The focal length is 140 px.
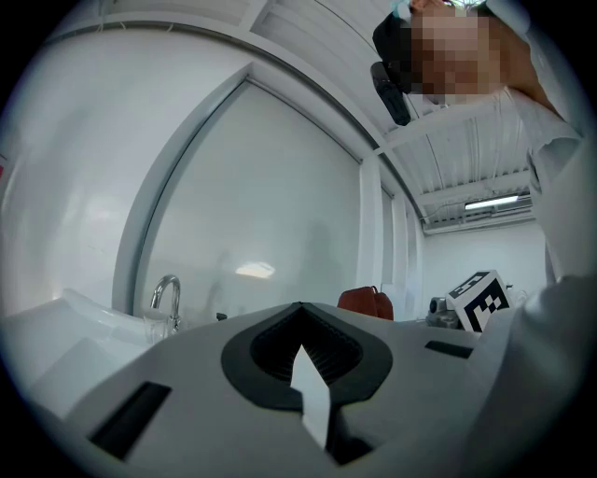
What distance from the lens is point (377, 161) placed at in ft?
5.371

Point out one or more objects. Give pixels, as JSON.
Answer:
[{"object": "cloth", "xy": [366, 302]}]

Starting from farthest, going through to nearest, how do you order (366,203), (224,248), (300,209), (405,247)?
1. (405,247)
2. (366,203)
3. (300,209)
4. (224,248)

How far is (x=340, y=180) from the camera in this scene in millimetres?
1324

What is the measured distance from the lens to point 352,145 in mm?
1494

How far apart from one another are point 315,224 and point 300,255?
0.879 ft

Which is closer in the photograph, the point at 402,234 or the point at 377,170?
the point at 377,170

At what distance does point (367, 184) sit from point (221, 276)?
1.721 metres

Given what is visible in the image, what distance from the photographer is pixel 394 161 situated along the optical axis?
65.22 inches

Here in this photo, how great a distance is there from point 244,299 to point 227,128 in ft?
3.432

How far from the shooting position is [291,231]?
89.4 cm

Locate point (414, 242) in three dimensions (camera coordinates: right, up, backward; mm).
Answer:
(2357, -117, -2416)

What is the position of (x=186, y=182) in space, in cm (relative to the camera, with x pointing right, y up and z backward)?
(-57.7, 27.4, -56.5)

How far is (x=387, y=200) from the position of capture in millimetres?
2156

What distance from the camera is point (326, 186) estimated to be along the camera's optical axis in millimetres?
1168

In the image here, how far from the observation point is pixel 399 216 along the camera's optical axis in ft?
6.883

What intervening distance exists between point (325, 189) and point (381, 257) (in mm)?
910

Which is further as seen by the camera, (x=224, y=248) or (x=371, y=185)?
(x=371, y=185)
